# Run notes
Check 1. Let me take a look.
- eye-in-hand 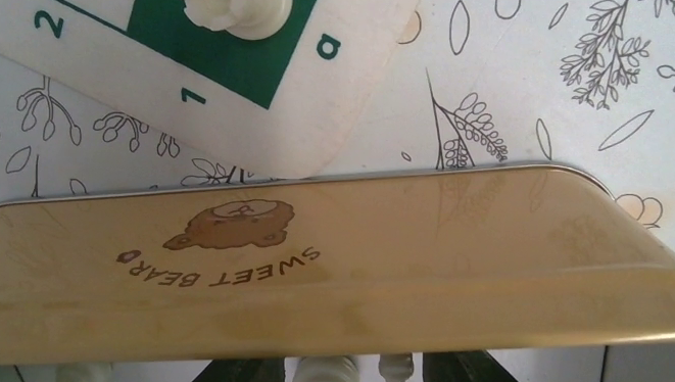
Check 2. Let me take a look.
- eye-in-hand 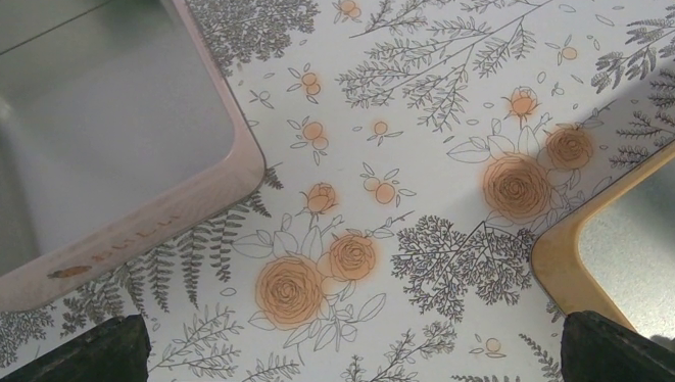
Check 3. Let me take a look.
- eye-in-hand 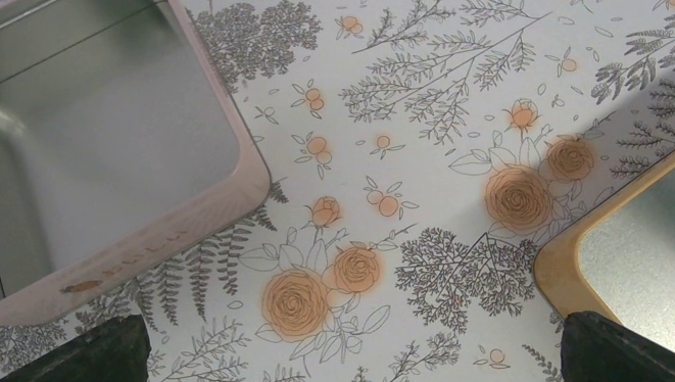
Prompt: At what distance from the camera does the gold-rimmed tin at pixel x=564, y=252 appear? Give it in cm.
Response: Estimated at 20.5 cm.

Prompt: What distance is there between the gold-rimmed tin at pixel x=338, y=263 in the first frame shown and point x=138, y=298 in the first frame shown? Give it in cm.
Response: Close to 3.5 cm.

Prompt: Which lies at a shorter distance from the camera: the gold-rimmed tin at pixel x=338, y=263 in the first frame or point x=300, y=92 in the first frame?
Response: The gold-rimmed tin at pixel x=338, y=263 in the first frame is closest.

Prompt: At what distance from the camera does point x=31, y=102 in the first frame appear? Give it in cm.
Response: I'd say 11.4 cm.

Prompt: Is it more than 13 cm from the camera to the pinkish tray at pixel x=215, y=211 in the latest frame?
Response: yes

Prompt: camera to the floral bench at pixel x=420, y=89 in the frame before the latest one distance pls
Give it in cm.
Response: Somewhere near 28.2 cm.

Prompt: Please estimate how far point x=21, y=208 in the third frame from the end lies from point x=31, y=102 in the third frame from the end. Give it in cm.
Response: Approximately 3.0 cm.

